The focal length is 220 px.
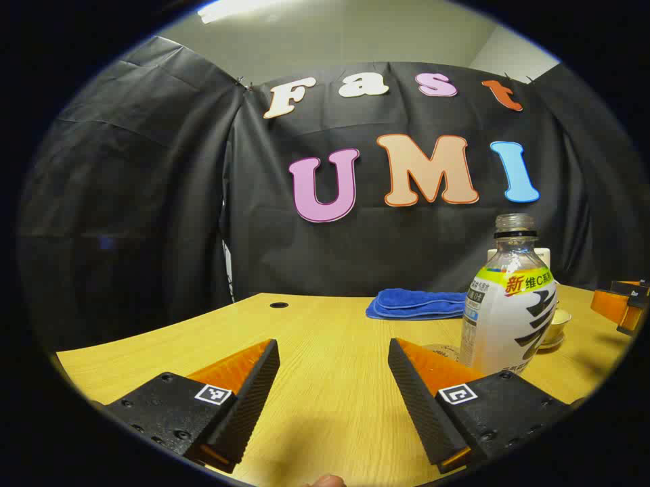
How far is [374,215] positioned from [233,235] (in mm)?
561

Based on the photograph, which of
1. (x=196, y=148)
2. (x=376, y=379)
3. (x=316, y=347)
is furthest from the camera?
(x=196, y=148)

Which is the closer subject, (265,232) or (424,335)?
(424,335)

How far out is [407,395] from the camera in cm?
8.3

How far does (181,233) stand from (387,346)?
824 mm

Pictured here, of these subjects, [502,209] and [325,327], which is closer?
[325,327]

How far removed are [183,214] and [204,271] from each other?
0.277 metres

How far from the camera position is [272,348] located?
0.423 feet

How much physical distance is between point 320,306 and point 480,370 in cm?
52.9

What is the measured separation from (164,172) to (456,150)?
3.773 ft

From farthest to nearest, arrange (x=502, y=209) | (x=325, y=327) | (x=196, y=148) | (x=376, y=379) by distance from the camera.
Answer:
(x=196, y=148)
(x=502, y=209)
(x=325, y=327)
(x=376, y=379)

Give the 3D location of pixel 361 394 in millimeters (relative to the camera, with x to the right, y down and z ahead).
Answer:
(39, 195, 187)

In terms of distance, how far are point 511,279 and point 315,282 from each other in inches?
28.51

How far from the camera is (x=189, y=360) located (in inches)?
9.57

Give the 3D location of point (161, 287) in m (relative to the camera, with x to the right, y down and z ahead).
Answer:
(-0.625, 0.186, 0.638)

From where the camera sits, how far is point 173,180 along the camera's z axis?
2.254 feet

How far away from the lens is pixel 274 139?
2.812 feet

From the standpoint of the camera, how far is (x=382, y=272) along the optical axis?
2.369ft

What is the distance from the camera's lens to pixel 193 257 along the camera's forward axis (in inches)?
29.87

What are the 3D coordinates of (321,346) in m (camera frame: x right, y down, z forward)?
(-0.007, 0.198, 0.329)

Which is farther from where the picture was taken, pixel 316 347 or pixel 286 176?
pixel 286 176

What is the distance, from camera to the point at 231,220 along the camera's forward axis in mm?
834

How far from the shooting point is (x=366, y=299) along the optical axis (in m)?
0.634
